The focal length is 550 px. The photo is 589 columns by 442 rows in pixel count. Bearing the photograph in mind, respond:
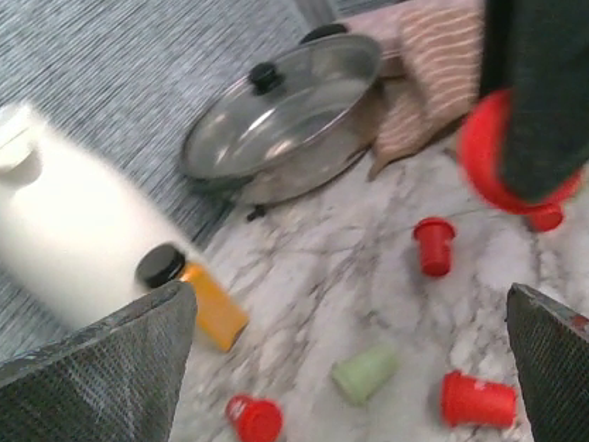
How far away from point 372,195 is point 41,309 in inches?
14.33

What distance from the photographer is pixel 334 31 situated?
29.36 inches

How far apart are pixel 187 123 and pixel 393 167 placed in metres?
0.298

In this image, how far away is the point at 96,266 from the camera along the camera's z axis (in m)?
0.478

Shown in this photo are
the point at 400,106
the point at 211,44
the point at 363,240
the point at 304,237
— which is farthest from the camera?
the point at 211,44

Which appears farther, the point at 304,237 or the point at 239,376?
the point at 304,237

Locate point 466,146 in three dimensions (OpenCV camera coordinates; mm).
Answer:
(48, -21, 150)

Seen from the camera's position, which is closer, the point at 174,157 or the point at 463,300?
the point at 463,300

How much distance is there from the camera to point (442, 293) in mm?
434

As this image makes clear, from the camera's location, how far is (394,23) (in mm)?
715

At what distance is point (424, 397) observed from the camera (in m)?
0.376

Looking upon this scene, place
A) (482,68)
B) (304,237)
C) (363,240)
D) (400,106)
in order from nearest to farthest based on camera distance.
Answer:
(482,68), (363,240), (304,237), (400,106)

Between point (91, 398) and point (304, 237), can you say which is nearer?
point (91, 398)

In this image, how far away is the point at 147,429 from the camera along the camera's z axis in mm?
119

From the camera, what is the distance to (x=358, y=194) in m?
0.590

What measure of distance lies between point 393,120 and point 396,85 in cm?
8.5

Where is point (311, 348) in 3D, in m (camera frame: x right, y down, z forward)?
(0.015, 0.107, 0.465)

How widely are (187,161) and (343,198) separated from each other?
7.98 inches

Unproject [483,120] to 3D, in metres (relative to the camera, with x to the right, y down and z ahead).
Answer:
(0.052, -0.027, 0.147)

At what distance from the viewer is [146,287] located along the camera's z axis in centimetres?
48.1

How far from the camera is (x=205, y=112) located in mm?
745

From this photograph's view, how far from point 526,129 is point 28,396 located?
0.119 meters

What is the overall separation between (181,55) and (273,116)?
0.141 meters
